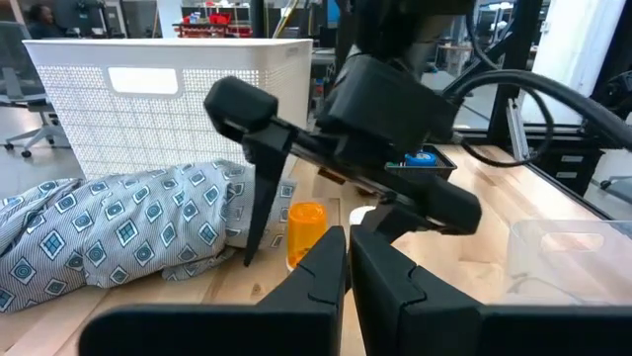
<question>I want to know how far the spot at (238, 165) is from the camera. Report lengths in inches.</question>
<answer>14 inches.</answer>
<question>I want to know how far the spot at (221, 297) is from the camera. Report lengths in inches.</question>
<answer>13 inches.</answer>
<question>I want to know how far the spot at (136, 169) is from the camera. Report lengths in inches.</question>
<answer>16 inches.</answer>
